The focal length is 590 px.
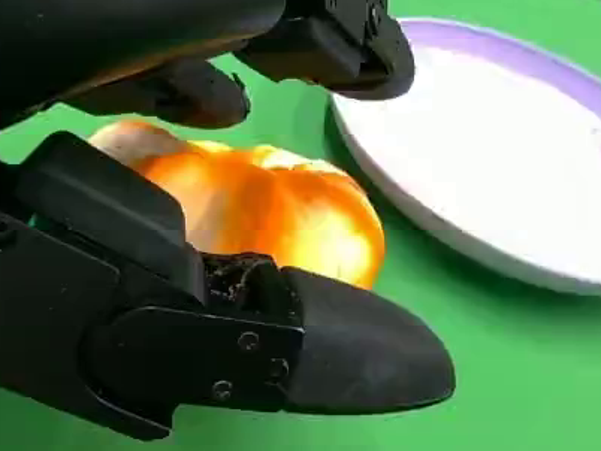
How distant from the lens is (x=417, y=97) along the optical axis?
31.0 centimetres

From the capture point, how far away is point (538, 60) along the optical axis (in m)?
0.349

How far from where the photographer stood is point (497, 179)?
282mm

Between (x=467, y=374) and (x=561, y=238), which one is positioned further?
(x=561, y=238)

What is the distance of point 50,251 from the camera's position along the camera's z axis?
0.263ft

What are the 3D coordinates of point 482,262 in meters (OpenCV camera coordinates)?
(0.068, 0.014, 0.223)

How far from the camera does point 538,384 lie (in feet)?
0.675

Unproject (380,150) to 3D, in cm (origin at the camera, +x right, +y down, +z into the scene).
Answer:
(3.7, -3.5, 27.0)

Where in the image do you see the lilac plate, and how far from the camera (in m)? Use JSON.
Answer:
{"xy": [528, 144], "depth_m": 0.314}

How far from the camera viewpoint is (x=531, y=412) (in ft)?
0.646

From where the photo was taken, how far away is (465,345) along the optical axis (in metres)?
0.209

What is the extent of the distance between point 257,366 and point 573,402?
6.10 inches

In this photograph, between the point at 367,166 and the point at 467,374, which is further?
the point at 367,166

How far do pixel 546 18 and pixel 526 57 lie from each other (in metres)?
0.146

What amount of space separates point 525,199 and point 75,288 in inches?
9.40

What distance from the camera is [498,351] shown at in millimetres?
211

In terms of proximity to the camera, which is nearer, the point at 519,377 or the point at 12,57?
the point at 12,57

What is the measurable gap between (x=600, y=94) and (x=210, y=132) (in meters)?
0.232
